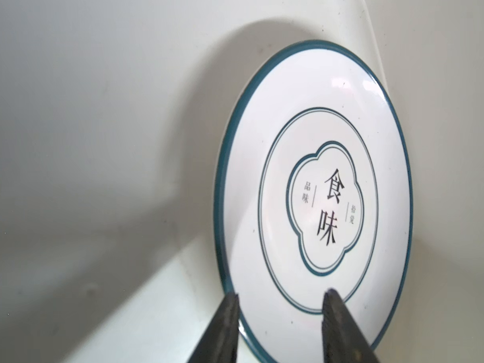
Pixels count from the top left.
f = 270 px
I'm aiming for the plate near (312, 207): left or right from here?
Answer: The answer is right.
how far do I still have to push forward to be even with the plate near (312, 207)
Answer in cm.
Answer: Something like 6.9 centimeters.
